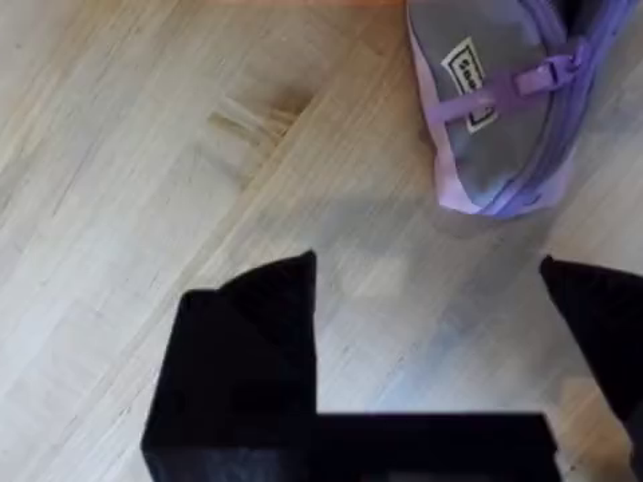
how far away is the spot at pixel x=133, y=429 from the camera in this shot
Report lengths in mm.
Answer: 308mm
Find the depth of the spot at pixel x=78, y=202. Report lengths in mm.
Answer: 315mm
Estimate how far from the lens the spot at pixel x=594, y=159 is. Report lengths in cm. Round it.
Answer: 28cm
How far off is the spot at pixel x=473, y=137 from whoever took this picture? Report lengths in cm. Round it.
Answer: 24cm
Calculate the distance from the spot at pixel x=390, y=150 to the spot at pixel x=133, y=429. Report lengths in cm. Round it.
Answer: 24cm
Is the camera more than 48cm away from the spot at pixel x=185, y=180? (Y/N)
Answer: N
